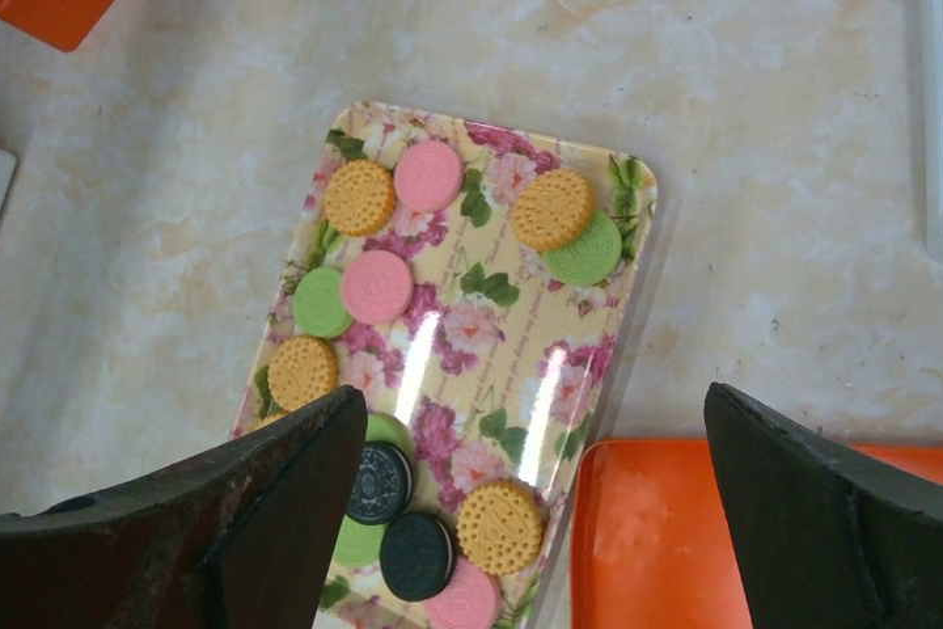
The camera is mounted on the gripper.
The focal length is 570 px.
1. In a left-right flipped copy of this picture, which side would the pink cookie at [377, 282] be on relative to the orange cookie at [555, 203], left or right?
Right
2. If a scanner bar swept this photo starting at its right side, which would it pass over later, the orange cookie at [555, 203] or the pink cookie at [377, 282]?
The pink cookie
